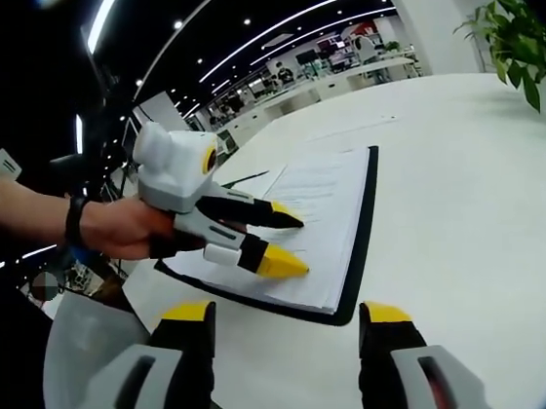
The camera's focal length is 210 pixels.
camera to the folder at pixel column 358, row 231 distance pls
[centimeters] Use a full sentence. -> The depth of the folder at pixel column 358, row 231 is 21.8 cm.
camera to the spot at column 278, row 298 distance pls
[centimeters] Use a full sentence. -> The depth of the spot at column 278, row 298 is 18.8 cm.
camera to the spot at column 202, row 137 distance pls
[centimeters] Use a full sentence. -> The depth of the spot at column 202, row 137 is 17.8 cm.
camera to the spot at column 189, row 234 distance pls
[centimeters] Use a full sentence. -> The depth of the spot at column 189, row 234 is 16.9 cm.
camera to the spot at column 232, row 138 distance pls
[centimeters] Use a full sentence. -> The depth of the spot at column 232, row 138 is 328.3 cm.
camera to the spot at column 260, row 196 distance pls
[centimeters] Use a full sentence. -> The depth of the spot at column 260, row 196 is 40.4 cm.
